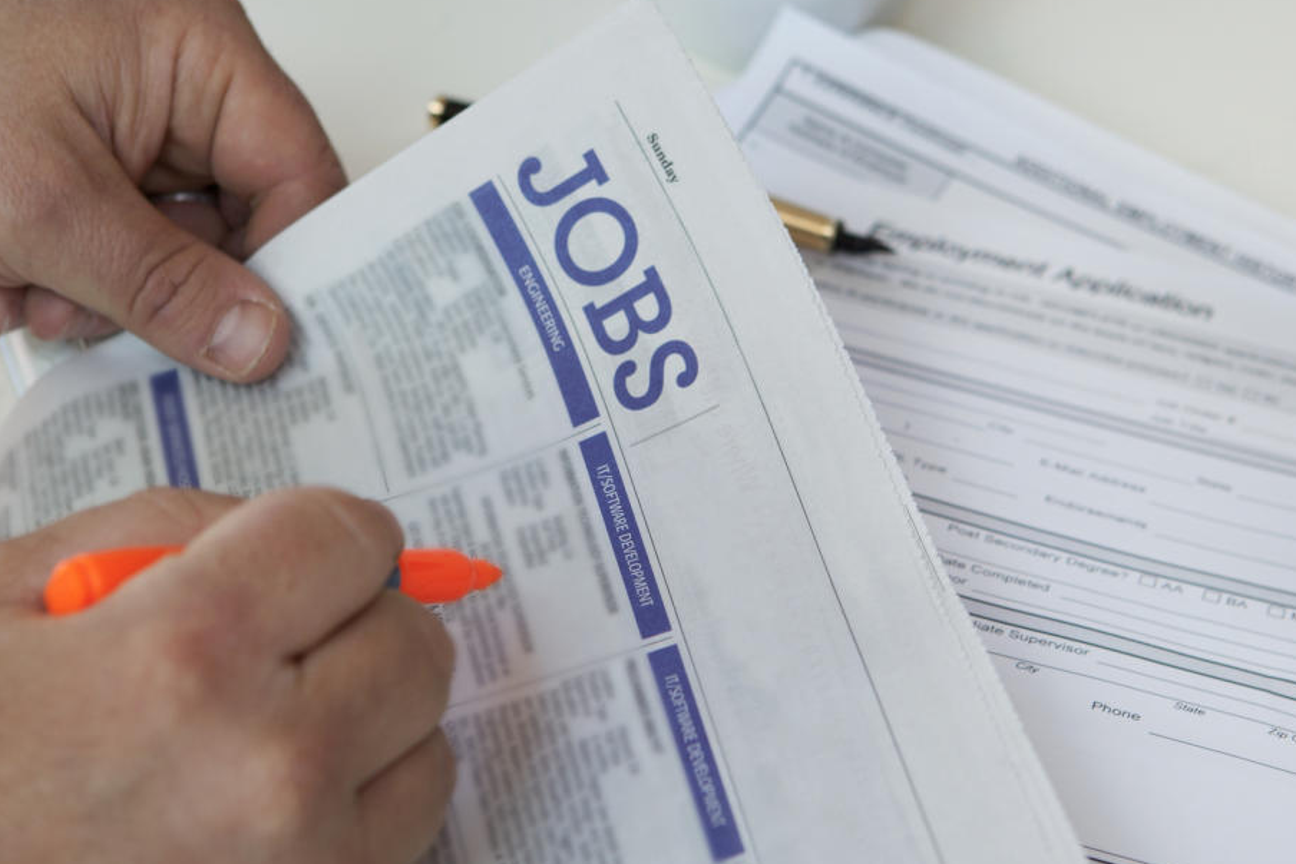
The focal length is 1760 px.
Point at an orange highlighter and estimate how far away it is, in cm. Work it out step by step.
Position in the image: (132, 562)
Edges: (50, 576), (499, 573)
Size in pixels = √((499 − 50)² + (576 − 573)²) = 449 px
True size ≈ 12.0 cm
Distance = focal length × true size / size in pixels = 1760 × 12.0 / 449 = 47.0 cm
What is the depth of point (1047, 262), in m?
0.696
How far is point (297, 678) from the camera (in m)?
0.456
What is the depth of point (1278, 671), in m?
0.584
